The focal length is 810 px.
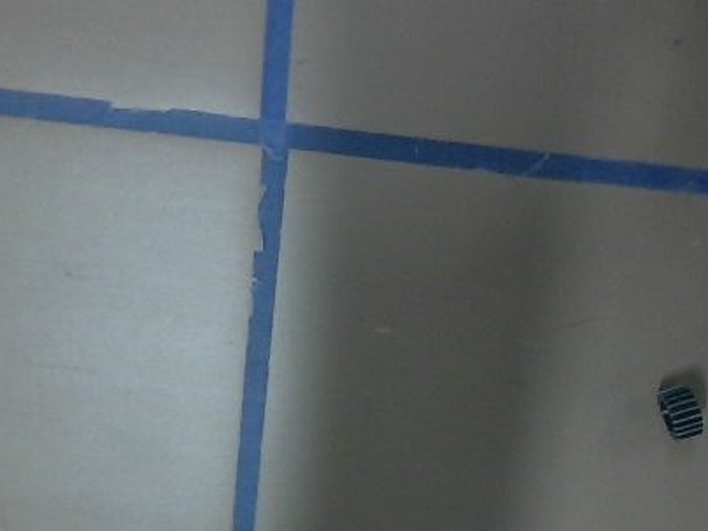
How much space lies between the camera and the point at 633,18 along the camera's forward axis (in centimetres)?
30.8

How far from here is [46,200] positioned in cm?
33.4

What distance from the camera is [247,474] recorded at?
35.7 centimetres

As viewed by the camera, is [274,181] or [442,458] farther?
[442,458]

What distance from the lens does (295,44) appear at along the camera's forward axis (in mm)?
316

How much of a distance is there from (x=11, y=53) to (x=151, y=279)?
9.9cm

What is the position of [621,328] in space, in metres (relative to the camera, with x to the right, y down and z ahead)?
(0.112, 0.026, 0.333)

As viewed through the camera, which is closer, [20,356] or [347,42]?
[347,42]

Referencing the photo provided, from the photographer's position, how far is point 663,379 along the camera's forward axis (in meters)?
0.337

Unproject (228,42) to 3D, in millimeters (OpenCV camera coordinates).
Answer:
(-47, -83, 317)

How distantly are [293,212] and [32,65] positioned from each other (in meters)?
0.112

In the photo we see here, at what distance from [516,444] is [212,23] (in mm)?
211

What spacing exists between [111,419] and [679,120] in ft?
0.868

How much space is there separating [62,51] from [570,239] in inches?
8.24

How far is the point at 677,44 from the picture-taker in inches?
12.15

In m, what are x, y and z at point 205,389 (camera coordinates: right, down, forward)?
(-0.063, 0.053, 0.349)

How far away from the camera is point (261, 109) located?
32.2cm

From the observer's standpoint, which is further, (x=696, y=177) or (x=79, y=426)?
(x=79, y=426)

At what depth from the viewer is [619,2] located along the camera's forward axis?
0.307 meters

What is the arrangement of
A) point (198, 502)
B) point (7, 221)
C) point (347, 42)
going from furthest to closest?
point (198, 502)
point (7, 221)
point (347, 42)

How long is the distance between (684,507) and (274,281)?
20.8 centimetres

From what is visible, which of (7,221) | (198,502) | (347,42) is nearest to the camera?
(347,42)

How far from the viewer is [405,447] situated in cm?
35.0
